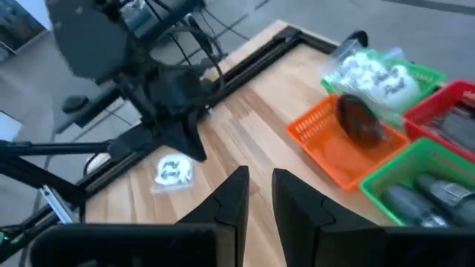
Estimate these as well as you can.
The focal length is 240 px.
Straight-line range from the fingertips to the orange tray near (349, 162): 337 millimeters.
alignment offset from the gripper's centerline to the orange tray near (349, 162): 174 millimeters to the right, 127 millimeters down.
